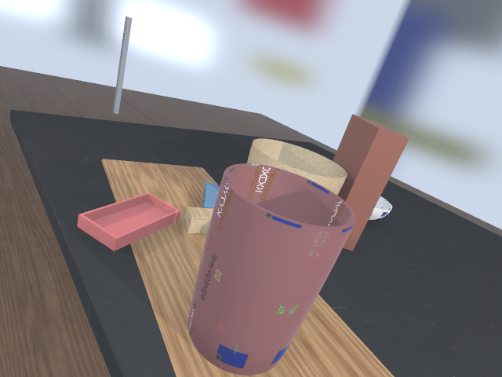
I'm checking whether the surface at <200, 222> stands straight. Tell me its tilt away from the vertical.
0°
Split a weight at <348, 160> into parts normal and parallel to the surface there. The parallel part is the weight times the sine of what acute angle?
90°
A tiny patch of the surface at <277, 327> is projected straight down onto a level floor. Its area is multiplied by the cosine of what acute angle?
87°
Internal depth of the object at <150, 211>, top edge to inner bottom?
1.5 cm
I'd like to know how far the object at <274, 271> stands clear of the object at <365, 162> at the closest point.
23.1 cm
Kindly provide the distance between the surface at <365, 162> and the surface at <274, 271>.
34.9 cm
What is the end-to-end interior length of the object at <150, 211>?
11.6 cm
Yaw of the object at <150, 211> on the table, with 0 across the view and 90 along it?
63°
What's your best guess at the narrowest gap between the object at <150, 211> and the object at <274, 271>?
12.2 cm
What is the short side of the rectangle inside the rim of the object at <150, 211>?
6.0 cm
